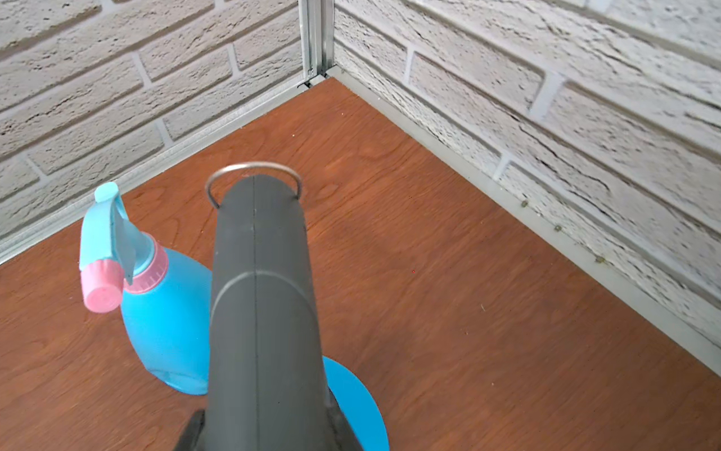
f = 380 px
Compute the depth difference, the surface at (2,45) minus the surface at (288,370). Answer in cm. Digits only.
20.7
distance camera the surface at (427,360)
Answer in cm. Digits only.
32.8
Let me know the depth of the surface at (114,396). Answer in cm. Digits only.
28.2
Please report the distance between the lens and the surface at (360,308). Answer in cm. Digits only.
34.6
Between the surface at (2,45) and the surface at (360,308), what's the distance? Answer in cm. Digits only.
40.6
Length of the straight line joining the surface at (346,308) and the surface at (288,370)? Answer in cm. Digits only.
27.0
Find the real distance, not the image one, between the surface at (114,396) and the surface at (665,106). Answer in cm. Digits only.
46.1
